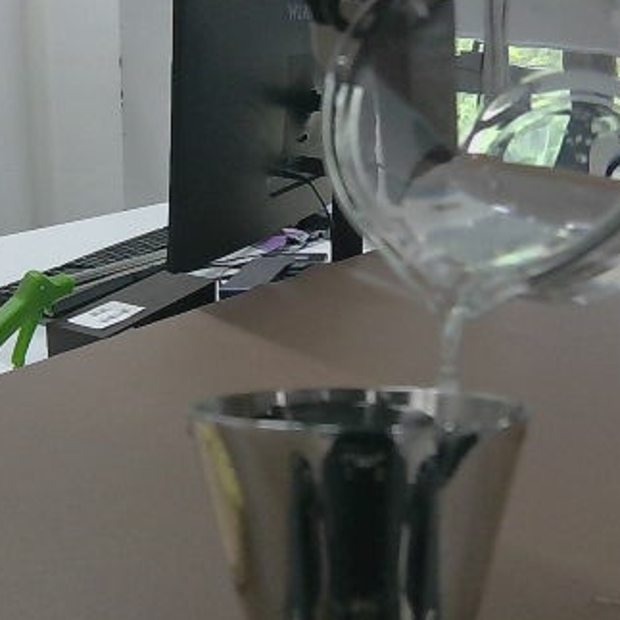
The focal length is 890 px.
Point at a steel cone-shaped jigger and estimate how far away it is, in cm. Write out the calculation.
Pixel: (359, 540)
Edge pixels: (225, 550), (494, 550)
Apparent span = 494 − 225 = 269 px
True span ≈ 3.8 cm
Distance from the camera = focal length × true span / apparent span = 890 × 3.8 / 269 = 12.6 cm
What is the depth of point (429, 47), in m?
0.136
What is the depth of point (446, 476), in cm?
11.8
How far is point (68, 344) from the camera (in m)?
0.970
